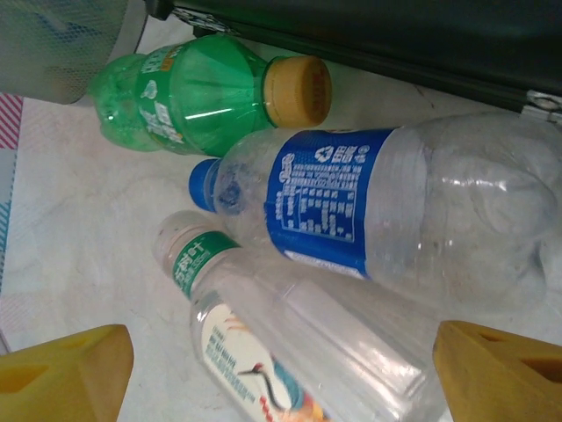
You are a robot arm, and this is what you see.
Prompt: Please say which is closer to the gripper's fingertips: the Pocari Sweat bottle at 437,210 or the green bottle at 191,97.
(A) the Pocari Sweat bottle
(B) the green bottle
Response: A

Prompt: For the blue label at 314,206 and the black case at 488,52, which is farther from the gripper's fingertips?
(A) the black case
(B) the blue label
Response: A

